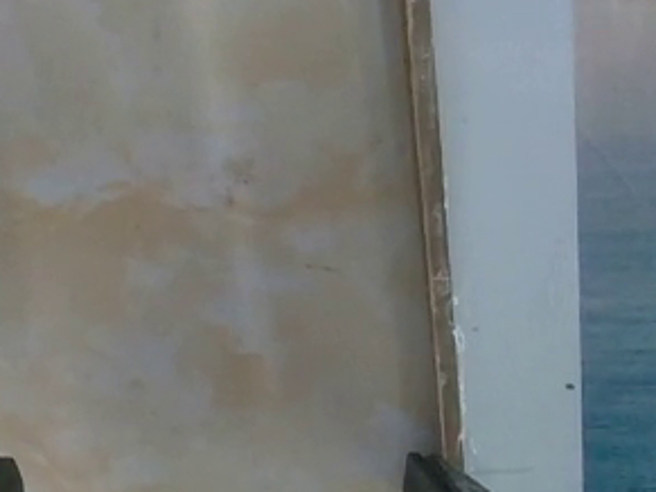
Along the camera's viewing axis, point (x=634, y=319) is 0.14 m out.
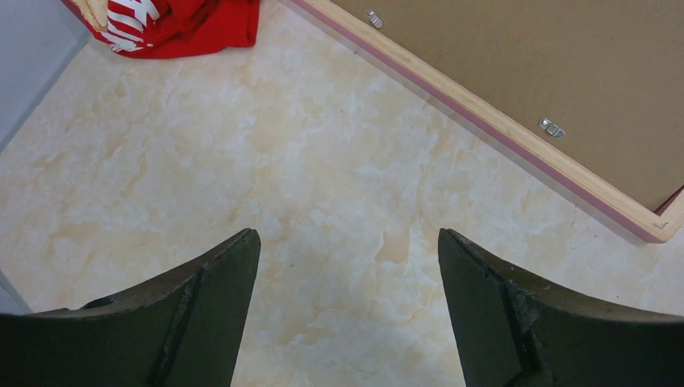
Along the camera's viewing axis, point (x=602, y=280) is 0.28 m out.
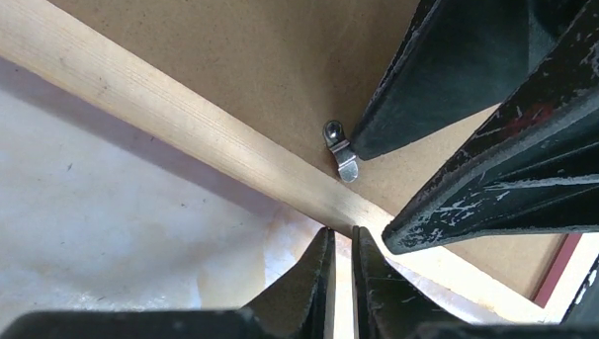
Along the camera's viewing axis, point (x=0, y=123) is 0.11 m out.
